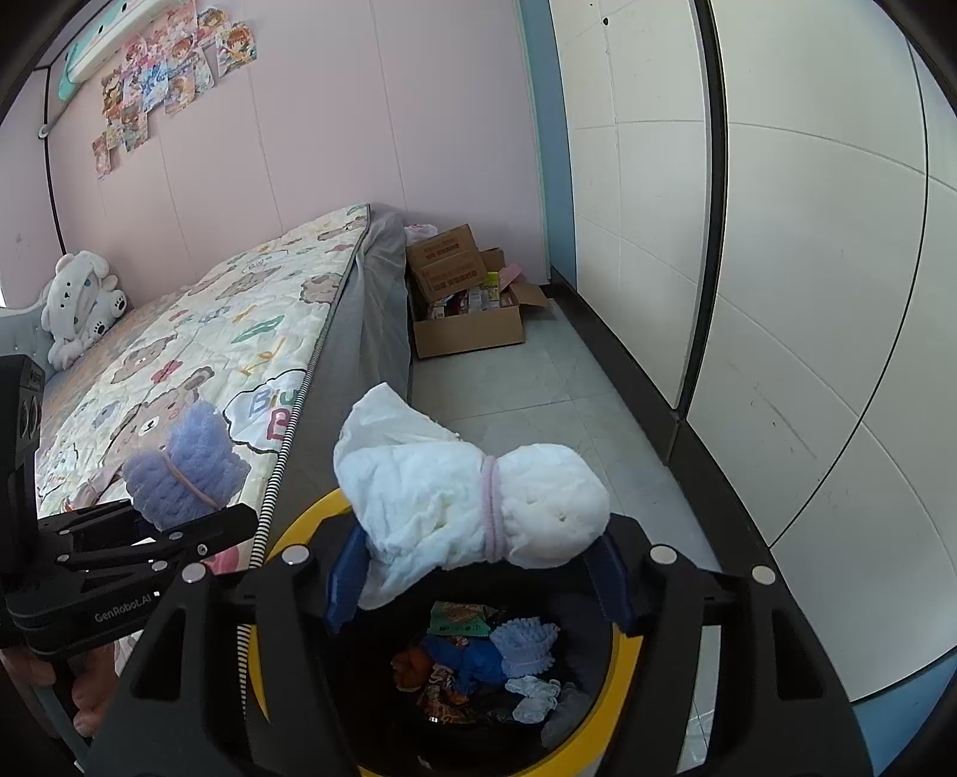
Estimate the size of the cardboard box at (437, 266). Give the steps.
Physical span ≈ 27.3 cm
Opposite edges: (414, 276), (478, 251)
Span in pixels = √((478 − 414)² + (276 − 251)²) = 69 px
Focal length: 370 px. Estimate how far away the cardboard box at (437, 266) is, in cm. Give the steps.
Depth = focal length × physical span ÷ span in pixels = 370 × 27.3 ÷ 69 = 146.4 cm
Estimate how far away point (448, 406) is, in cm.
121.9
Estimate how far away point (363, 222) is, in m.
1.214
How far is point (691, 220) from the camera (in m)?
0.563
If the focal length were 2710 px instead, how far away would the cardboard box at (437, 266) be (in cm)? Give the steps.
Depth = focal length × physical span ÷ span in pixels = 2710 × 27.3 ÷ 69 = 1072.2 cm
